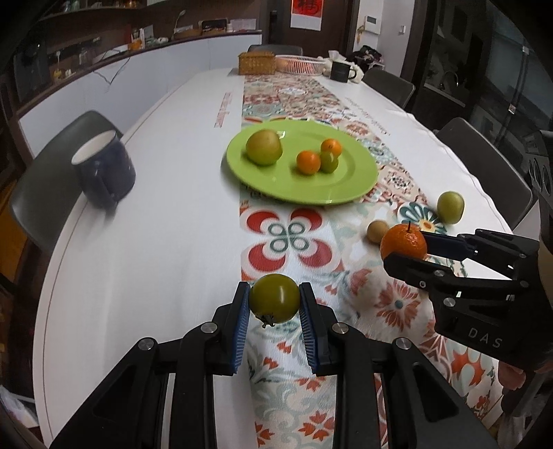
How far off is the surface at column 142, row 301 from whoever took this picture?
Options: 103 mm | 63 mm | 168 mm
168 mm
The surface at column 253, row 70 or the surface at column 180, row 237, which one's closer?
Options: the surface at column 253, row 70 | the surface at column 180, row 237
the surface at column 180, row 237
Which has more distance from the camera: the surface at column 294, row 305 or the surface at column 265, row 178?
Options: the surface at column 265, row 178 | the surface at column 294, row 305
the surface at column 265, row 178
